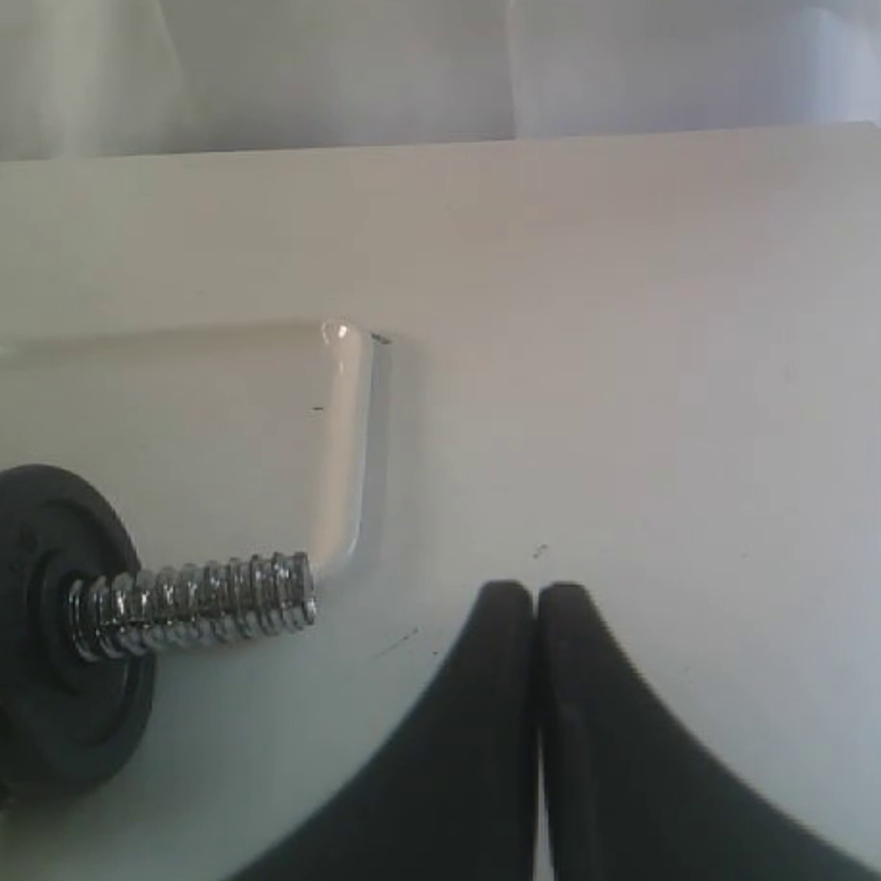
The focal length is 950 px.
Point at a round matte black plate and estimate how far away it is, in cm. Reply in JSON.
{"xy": [54, 724], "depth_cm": 23.8}
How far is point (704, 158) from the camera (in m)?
0.725
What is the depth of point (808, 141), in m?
0.746
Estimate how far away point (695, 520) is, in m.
0.402
